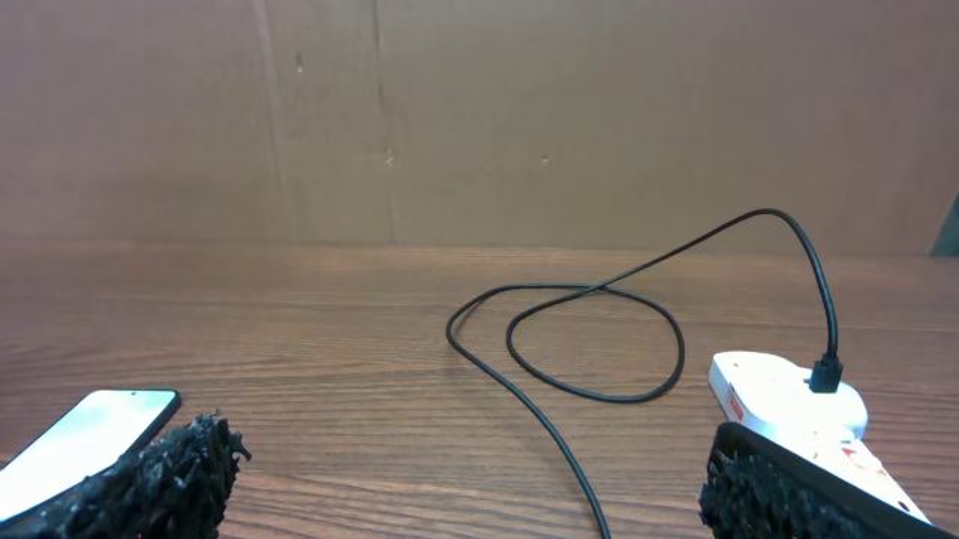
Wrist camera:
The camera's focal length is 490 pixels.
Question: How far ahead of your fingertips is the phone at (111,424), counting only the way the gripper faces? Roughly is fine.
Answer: I'd say 19 cm.

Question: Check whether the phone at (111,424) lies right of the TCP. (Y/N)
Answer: N

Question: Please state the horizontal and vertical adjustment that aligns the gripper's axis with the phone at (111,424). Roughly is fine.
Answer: Shift 26 cm left and 17 cm down.

